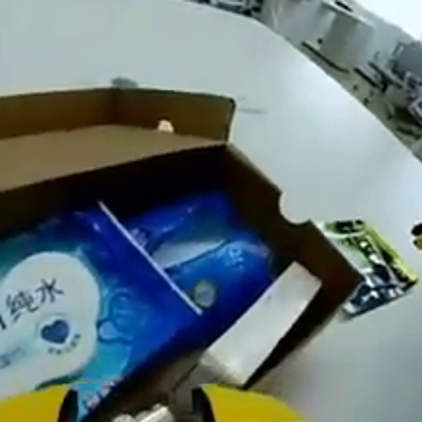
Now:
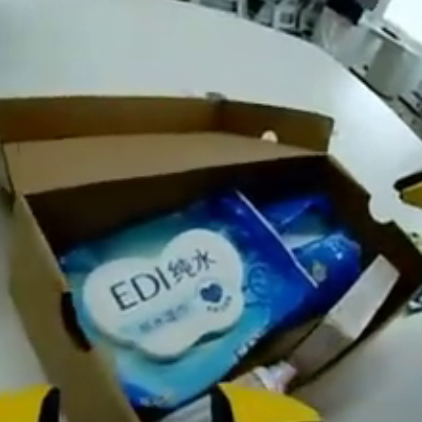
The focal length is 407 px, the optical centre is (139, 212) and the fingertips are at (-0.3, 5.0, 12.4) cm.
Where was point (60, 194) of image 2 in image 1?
out of view
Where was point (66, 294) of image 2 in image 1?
out of view
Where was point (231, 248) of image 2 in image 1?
[86, 273]
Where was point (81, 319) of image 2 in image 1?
out of view
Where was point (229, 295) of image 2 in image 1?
[77, 333]
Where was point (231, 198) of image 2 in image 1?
[89, 211]
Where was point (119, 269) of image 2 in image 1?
out of view
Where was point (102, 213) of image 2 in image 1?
out of view
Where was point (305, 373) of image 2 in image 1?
[184, 420]
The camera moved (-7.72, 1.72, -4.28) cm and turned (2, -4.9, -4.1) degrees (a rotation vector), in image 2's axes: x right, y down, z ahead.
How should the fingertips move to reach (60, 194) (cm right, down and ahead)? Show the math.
Match in image 1: out of view, so can't triangulate
Depth: about 21.7 cm
Right of the camera = (x - centre x) * depth / focal length = (60 - 139) * 21.7 / 407 = -4.2 cm
Down from the camera = (y - centre y) * depth / focal length = (194 - 212) * 21.7 / 407 = -1.0 cm
From the fingertips = (right, down, depth) - fingertips = (-4.2, -1.0, 21.7) - (-0.3, 5.0, 12.4) = (-3.9, -6.0, 9.3) cm
Would the fingertips close on that exact spot? no
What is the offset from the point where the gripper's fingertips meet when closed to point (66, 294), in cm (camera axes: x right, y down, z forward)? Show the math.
Match in image 1: out of view, so can't triangulate
Depth: about 17.0 cm
Right of the camera: about -3.2 cm
Down from the camera: about 3.5 cm
From the fingertips = (right, down, depth) - fingertips = (-3.2, 3.5, 17.0) - (-0.3, 5.0, 12.4) = (-2.9, -1.5, 4.6) cm
Would the fingertips close on that exact spot? no
